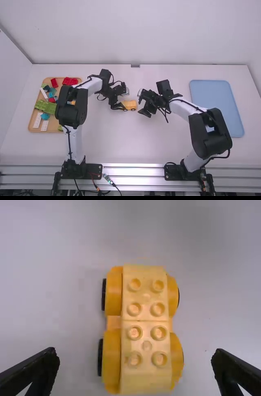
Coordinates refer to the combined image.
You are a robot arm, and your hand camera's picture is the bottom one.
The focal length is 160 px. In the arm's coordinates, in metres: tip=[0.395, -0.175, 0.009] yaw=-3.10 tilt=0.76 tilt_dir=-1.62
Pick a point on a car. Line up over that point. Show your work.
Car: at (146, 334)
Spot straight below the gripper: (134, 357)
Error right in the picture ≈ 0.008 m
Error up in the picture ≈ 0.014 m
Picture right, in the arm's axes = (cos(yaw), sin(yaw)) = (cos(-3.10), sin(-3.10)) = (-0.999, -0.042)
Picture up, in the arm's axes = (-sin(yaw), cos(yaw)) = (0.042, -0.999)
Move = error right × picture right + error up × picture up = 0.008 × (-0.999, -0.042) + 0.014 × (0.042, -0.999) = (-0.007, -0.014) m
Goal = tip + move = (0.395, -0.175) + (-0.007, -0.014) = (0.388, -0.189) m
Length of the move = √((-0.007)² + (-0.014)²) = 0.016 m
Lined up to begin with (within 0.02 m)? 0.016 < 0.02, so yes
